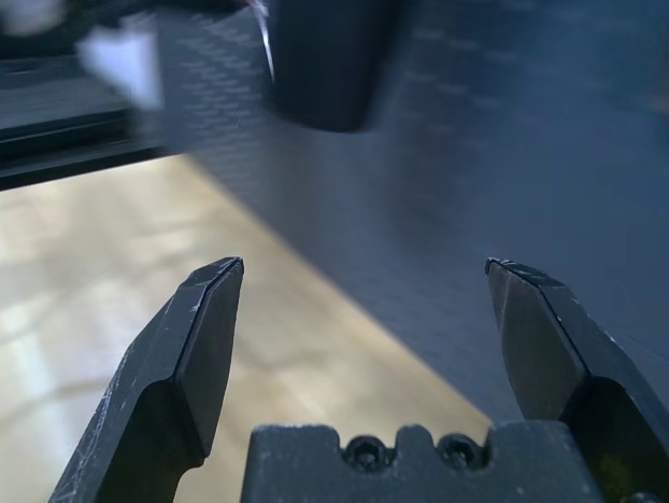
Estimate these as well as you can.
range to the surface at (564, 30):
19.7 centimetres
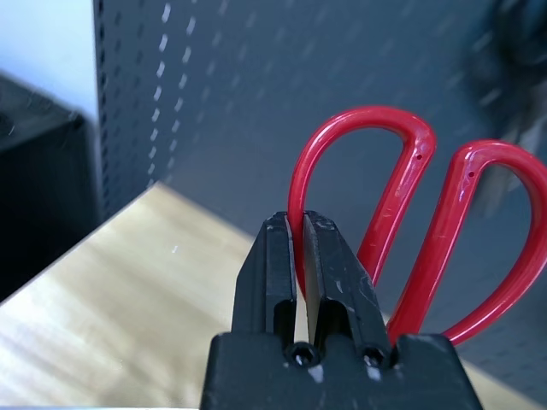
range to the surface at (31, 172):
54.7 centimetres
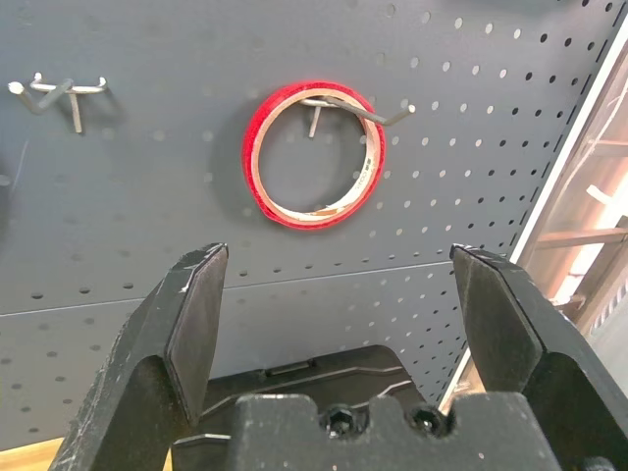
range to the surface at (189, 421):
8.8 centimetres
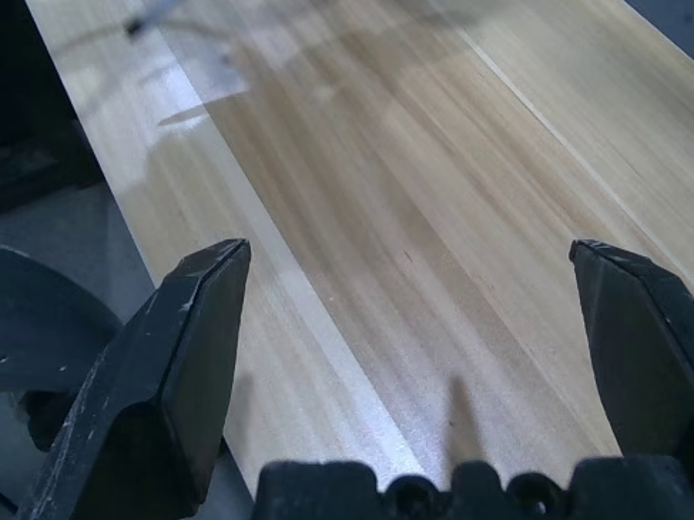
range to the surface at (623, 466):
6.2 centimetres
